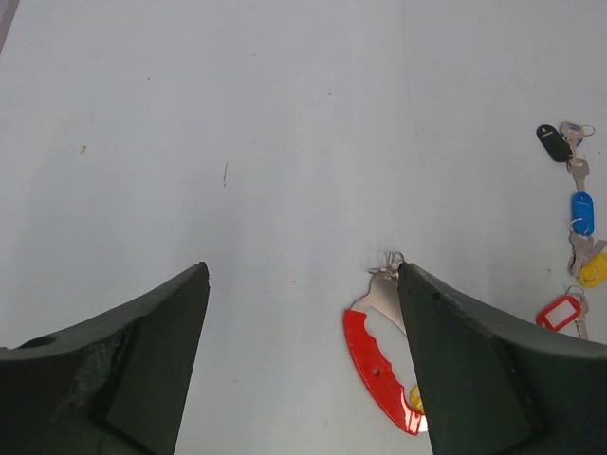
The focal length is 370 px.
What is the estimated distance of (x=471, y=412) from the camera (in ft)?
0.282

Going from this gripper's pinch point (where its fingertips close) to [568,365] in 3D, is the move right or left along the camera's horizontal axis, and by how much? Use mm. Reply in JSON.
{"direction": "right", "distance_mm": 41}

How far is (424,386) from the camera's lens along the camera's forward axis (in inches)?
4.72

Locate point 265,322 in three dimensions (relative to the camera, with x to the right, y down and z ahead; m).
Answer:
(-0.036, 0.081, 0.325)

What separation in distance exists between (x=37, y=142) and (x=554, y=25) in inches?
23.37

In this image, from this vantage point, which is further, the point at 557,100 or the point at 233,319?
the point at 557,100

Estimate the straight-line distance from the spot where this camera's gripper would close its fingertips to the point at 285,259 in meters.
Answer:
0.193

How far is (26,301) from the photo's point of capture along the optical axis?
0.309 m

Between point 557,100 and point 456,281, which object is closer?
point 456,281

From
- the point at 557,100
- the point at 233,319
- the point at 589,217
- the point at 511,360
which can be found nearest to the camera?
the point at 511,360

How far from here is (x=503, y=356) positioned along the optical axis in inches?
2.84

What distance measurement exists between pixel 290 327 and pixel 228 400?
78 mm

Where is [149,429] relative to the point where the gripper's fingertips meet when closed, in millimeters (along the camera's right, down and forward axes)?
(-39, 34, -55)

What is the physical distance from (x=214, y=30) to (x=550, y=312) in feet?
1.471

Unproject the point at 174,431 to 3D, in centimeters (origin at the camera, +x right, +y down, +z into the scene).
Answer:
(-4.0, 6.1, 11.1)

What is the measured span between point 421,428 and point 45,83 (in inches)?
18.85

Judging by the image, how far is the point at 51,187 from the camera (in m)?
0.337

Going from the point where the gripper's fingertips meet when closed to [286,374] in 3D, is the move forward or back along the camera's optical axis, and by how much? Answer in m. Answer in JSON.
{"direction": "forward", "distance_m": 0.166}

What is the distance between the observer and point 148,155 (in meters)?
0.354

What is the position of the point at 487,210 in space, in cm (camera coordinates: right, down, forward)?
(18.5, -2.0, 37.6)

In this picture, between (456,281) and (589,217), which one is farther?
(589,217)

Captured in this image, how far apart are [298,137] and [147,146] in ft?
0.483

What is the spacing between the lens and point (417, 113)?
1.307 feet

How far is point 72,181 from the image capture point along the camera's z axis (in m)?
0.340

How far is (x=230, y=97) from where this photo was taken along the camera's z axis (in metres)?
0.380

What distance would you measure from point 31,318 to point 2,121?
192 millimetres

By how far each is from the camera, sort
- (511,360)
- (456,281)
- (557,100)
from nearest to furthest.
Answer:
1. (511,360)
2. (456,281)
3. (557,100)
